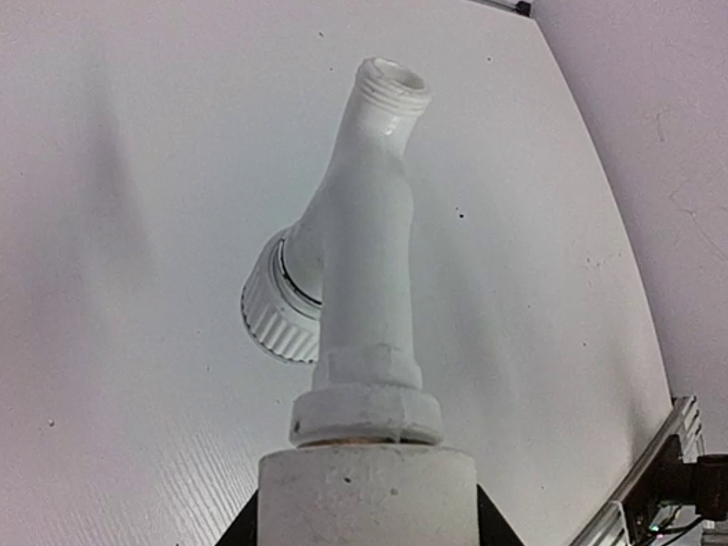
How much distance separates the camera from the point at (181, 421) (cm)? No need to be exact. 28 cm
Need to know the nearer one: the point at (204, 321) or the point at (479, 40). the point at (204, 321)
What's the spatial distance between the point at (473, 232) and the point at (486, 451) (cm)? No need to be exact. 21 cm
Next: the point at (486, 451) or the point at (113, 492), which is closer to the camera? the point at (113, 492)
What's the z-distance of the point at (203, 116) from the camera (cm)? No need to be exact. 33 cm
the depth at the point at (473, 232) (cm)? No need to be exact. 46 cm
